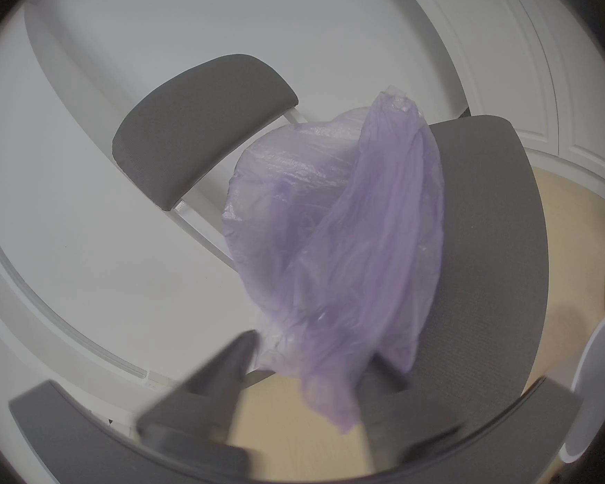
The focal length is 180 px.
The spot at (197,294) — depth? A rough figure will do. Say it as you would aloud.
Thirty-eight centimetres
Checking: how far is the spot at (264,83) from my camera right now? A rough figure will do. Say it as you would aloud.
Thirty-one centimetres
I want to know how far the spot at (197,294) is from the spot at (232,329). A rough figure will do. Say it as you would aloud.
Fifteen centimetres
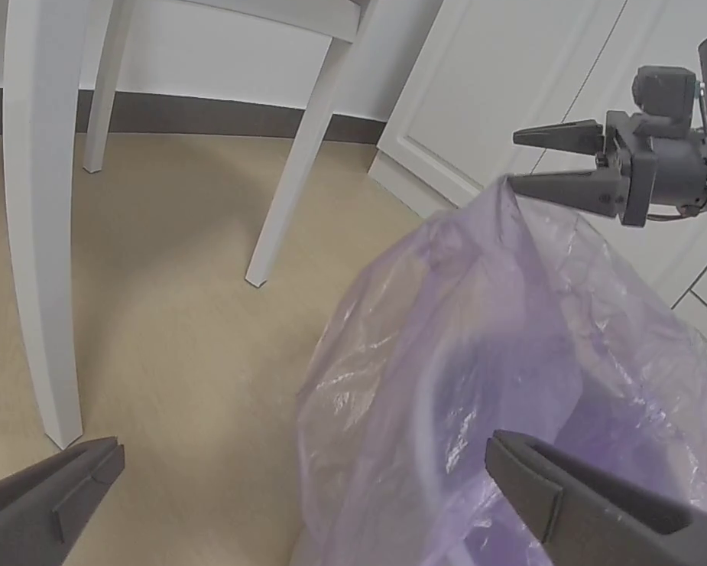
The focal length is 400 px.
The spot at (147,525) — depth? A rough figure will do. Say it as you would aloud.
Twenty-eight centimetres
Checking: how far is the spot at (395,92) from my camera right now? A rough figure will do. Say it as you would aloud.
One hundred twenty-nine centimetres
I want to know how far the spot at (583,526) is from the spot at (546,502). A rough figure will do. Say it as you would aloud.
One centimetre
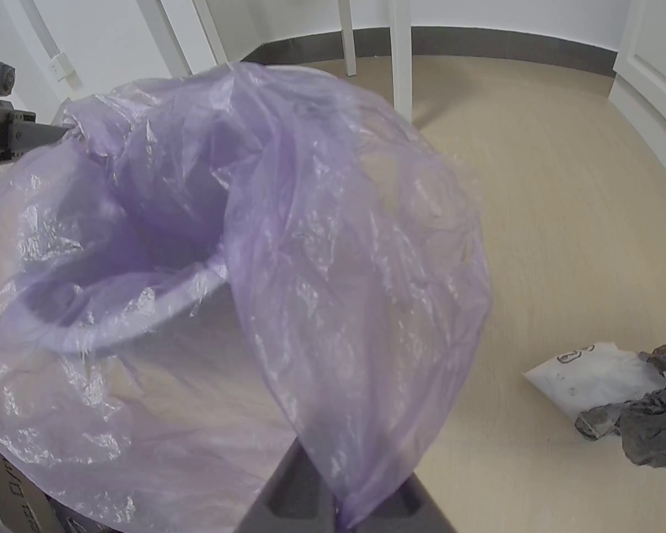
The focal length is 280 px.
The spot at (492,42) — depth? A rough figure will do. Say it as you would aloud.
Sixty-five centimetres
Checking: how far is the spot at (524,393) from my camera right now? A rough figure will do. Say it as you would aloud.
Twenty-four centimetres
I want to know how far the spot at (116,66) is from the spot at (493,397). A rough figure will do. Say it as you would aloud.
One hundred twenty centimetres
